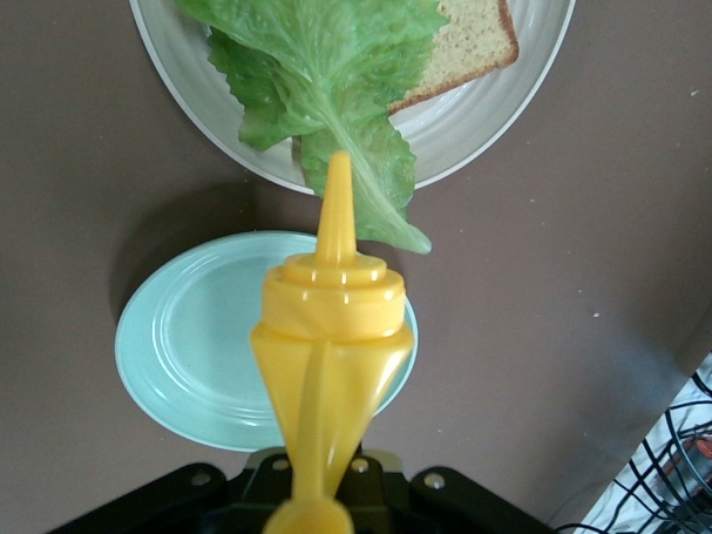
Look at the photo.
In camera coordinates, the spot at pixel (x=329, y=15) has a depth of 18.3 cm.
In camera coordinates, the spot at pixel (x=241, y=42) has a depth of 19.1 cm.
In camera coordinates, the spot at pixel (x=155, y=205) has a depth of 26.3 cm.
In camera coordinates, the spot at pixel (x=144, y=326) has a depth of 28.9 cm.
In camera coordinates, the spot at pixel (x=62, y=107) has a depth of 22.8 cm.
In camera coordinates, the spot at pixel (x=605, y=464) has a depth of 51.6 cm.
